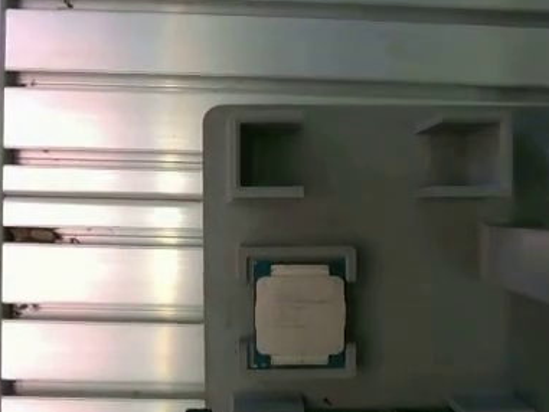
Input: Distance between the grey holder @ (414,291) and the cpu @ (298,311) please
(in centimetres)
Output: Around 6.2 cm.
Input: Give me the range from the camera to the spot at pixel (190,272). (in centimetres)
Output: Looks like 29.1 cm.
Input: What is the distance between the camera and the grey holder @ (414,291)? (in centimetres)
Output: I'd estimate 29.1 cm.
Input: Could you tell me how far apart the spot at pixel (535,382) and the spot at pixel (258,296) really are? (in centimetres)
Output: Around 15.3 cm.
Input: How much distance separates the camera from the spot at pixel (360,124)? (in centimetres)
Output: The depth is 28.8 cm.
Input: Tell me the distance from the viewpoint to the cpu @ (298,311). (in centimetres)
Output: The cpu @ (298,311) sits about 27.4 cm away.
Input: Now find how far the spot at pixel (283,77) is from the spot at pixel (287,274). (in centimetres)
Output: Roughly 10.0 cm.
